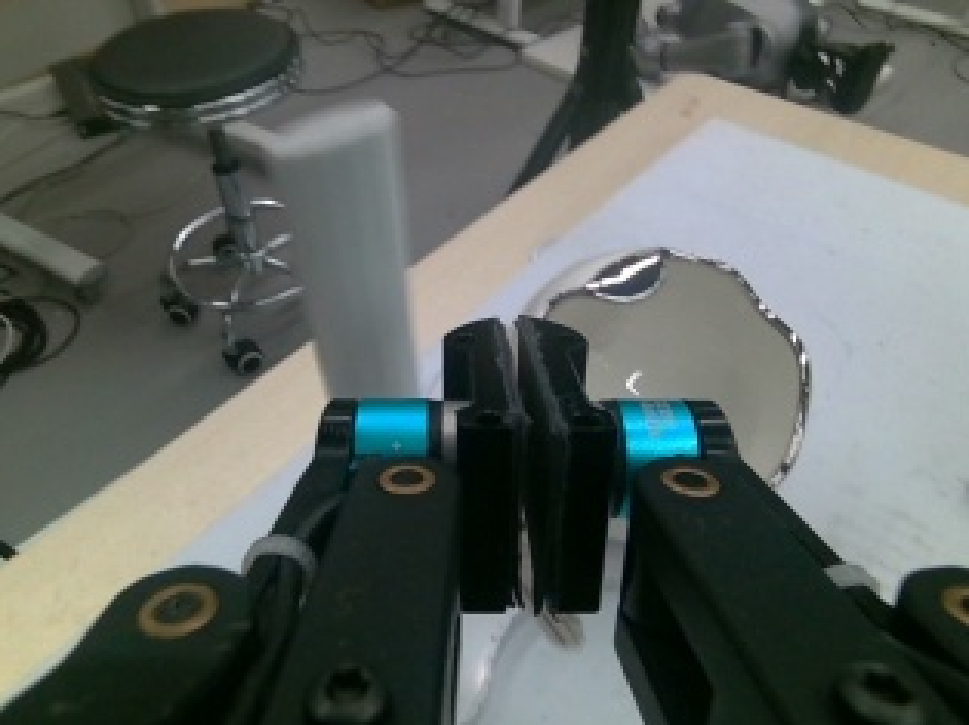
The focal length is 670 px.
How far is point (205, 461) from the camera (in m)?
0.390
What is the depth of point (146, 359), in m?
1.291
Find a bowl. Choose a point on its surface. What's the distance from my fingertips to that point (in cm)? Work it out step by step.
Where the fingertips would meet: pixel (508, 414), depth ≈ 11.4 cm
Bowl: pixel (683, 362), depth ≈ 33.1 cm
Forward = object depth − fingertip depth = 33.1 − 11.4 = 21.7 cm
Right of the fingertips ≈ 10.5 cm
Down from the fingertips ≈ -1.1 cm
Distance = √(forward² + right² + down²) = √(21.7² + 10.5² + (-1.1)²) = 24.1 cm
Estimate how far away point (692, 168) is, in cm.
55.2
